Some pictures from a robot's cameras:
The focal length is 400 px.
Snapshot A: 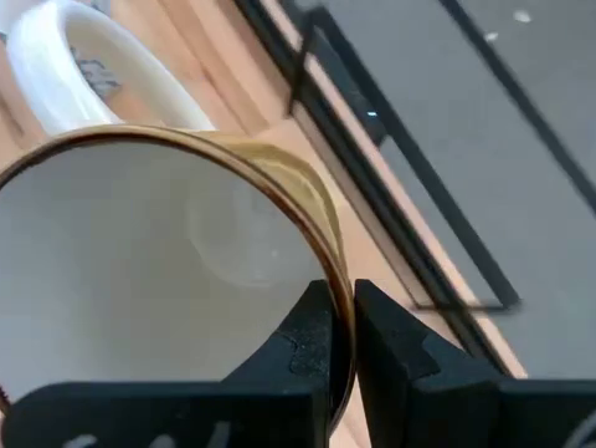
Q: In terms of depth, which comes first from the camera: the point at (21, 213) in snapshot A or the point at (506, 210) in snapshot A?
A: the point at (21, 213) in snapshot A
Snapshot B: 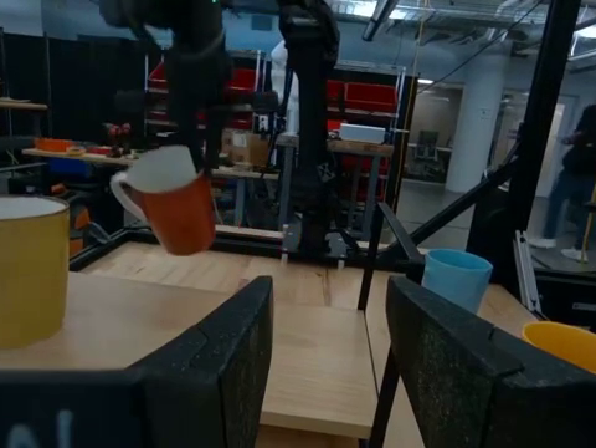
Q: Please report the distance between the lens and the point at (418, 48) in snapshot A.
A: 148.4 centimetres
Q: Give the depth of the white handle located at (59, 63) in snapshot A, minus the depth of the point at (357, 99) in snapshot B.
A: -322.7 centimetres
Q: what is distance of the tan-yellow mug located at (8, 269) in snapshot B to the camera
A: 31.9 centimetres
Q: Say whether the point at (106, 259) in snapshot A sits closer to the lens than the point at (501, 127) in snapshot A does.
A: yes
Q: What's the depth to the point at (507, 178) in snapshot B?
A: 72.7 centimetres
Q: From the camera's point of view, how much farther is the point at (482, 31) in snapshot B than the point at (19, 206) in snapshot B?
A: 393.7 centimetres
